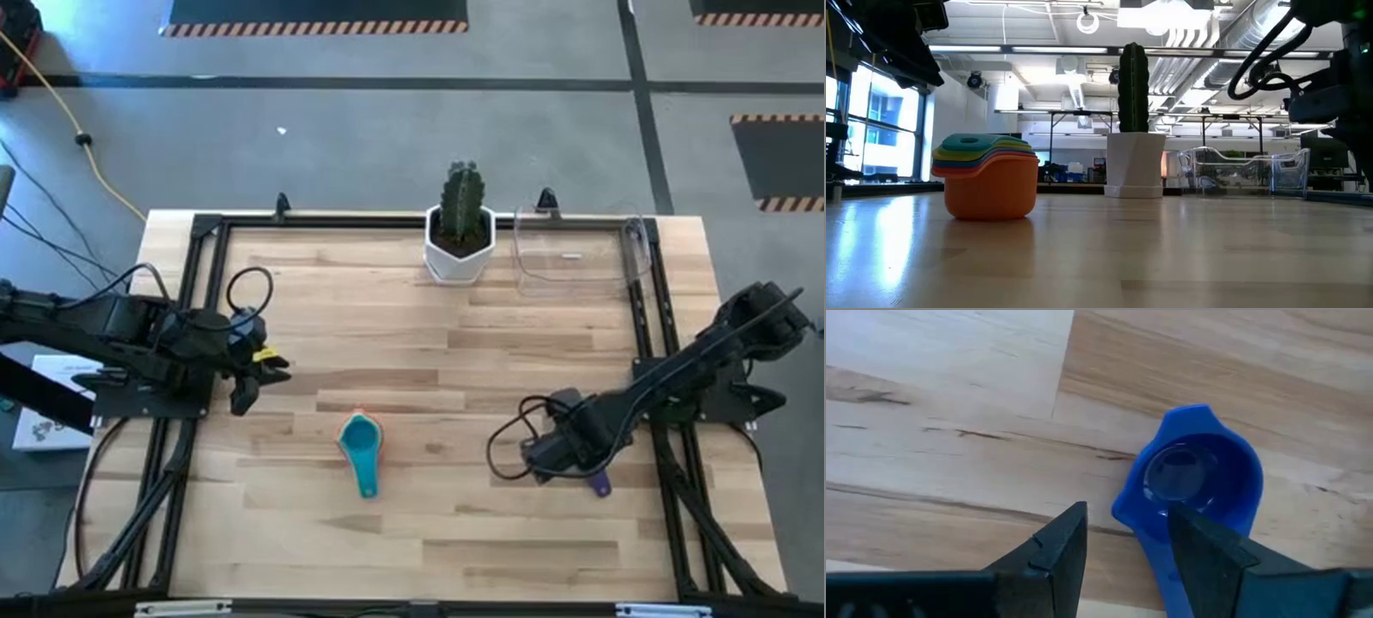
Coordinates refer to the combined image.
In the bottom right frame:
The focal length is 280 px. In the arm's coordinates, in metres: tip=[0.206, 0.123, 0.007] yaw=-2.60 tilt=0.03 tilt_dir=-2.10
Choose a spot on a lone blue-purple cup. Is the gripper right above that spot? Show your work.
Lone blue-purple cup: at (1192, 477)
Where the gripper would land: (1131, 512)
Gap right in the picture ~ 0.028 m
Gap up in the picture ~ 0.008 m
Picture right, in the arm's axes = (cos(yaw), sin(yaw)) = (cos(-2.60), sin(-2.60)) = (-0.857, -0.516)
Picture up, in the arm's axes = (-sin(yaw), cos(yaw)) = (0.516, -0.857)
Move = gap right * picture right + gap up * picture up = 0.028 * (-0.857, -0.516) + 0.008 * (0.516, -0.857) = (-0.020, -0.021) m
Goal = tip + move = (0.206, 0.123) + (-0.020, -0.021) = (0.186, 0.102) m
Length of the move = sqrt((-0.020)**2 + (-0.021)**2) = 0.029 m
Lined up (within 0.02 m)? 0.029 >= 0.02, so no
